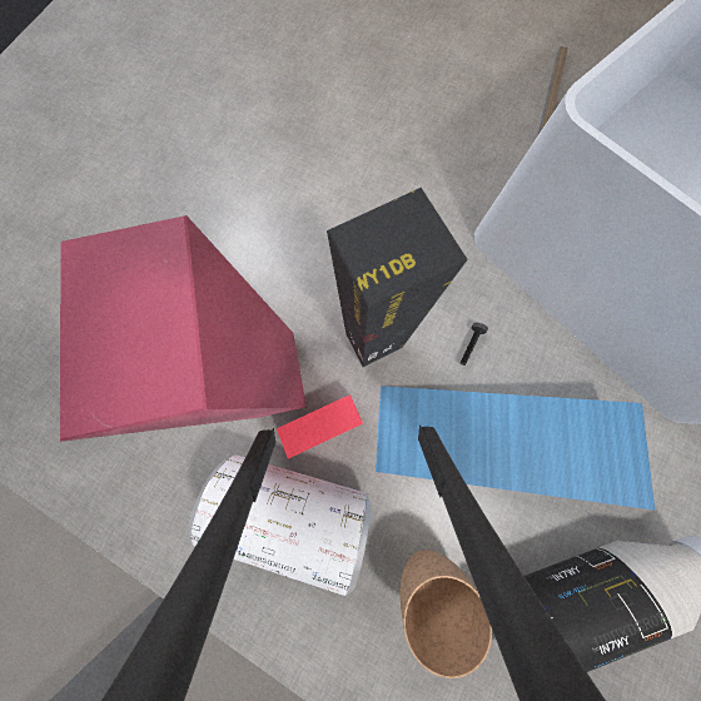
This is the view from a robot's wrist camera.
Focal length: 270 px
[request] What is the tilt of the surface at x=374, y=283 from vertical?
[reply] about 90°
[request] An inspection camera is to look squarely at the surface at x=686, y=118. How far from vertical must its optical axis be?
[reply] about 0°
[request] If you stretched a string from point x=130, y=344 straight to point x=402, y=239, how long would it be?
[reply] about 10.7 centimetres
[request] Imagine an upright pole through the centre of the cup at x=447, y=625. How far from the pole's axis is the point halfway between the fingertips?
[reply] about 14.2 centimetres
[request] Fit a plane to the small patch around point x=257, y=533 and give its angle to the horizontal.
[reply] about 1°
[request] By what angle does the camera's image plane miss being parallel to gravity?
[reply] about 78°
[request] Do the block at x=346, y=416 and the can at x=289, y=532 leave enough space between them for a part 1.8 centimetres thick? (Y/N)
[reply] N
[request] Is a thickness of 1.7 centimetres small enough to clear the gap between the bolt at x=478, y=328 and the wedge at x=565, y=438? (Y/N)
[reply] Y
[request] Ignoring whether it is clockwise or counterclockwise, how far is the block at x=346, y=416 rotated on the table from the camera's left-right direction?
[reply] about 25°
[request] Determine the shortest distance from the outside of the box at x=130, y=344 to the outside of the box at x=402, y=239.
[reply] about 5.2 centimetres
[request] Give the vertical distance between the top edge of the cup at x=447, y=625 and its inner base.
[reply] about 5.2 centimetres
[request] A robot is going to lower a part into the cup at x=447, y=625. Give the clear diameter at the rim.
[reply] about 5.5 centimetres
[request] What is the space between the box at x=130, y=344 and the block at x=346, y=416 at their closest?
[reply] about 0.8 centimetres
